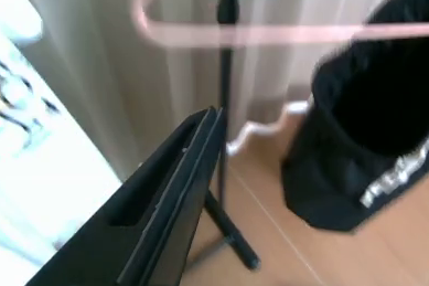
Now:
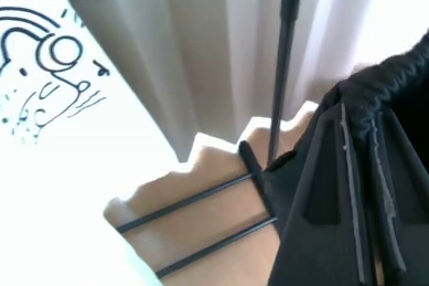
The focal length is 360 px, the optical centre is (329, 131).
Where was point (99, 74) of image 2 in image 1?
[47, 110]
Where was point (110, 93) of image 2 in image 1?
[56, 129]
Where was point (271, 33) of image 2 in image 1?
[208, 59]
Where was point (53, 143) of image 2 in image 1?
[1, 184]
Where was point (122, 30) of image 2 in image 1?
[61, 68]
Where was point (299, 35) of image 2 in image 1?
[234, 59]
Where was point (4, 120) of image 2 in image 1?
out of view
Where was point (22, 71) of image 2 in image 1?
out of view
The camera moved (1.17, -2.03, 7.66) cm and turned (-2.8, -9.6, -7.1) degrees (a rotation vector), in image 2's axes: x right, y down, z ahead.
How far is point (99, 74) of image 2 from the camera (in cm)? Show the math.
Same point in image 1: (47, 110)
Lens distortion: small
With the camera's turn undone = (47, 110) rotated by (2.8, 9.6, 7.1) degrees = (137, 68)
Shift in x = 137 - 99 = 38 px
Pixels from centre = 137 - 329 = -192 px
Depth = (focal length · move right - pixels from centre · move ahead) / shift = (360 · 1.17 - (-192) · 7.66) / 38 = (421.2 - (-1470.72)) / 38 = 1891.92 / 38 = 49.8 cm
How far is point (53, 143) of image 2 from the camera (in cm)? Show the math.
Same point in image 1: (1, 184)
Lens distortion: too large to triangulate
Depth ≈ 52.2 cm
